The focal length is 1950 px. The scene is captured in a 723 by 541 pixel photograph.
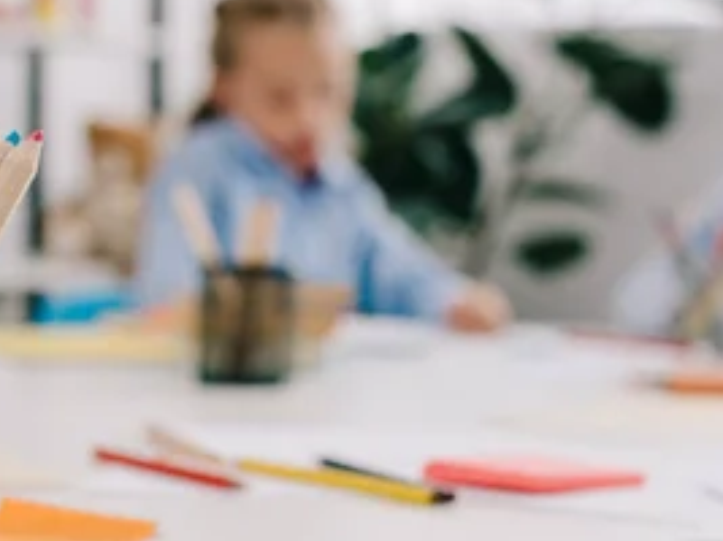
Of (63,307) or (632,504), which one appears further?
(63,307)

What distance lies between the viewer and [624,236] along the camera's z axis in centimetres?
361

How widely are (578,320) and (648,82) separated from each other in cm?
52

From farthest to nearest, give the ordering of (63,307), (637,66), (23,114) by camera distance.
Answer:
1. (23,114)
2. (637,66)
3. (63,307)

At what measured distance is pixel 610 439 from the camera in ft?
4.31

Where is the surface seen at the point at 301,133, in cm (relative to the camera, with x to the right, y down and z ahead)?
(-9, -21, 297)

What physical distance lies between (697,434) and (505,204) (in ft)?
7.79

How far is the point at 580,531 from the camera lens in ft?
3.19

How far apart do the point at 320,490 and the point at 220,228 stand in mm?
1836

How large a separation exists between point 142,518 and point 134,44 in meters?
2.84

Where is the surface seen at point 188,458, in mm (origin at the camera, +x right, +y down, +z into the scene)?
(-101, 110, 1128)

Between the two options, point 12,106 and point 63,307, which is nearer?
point 63,307

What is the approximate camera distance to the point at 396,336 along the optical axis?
80.8 inches

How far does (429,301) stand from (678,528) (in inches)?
70.8

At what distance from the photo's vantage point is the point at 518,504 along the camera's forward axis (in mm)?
1043

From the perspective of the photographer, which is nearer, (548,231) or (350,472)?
(350,472)

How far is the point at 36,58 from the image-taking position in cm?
390

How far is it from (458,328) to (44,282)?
1.54 m

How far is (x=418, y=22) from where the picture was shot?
404 centimetres

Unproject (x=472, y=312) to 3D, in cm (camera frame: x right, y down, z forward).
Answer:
(12, 5, 214)

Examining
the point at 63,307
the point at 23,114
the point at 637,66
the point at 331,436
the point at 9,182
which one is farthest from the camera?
the point at 23,114

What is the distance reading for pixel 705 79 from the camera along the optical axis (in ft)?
11.5

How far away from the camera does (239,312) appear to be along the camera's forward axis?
161cm
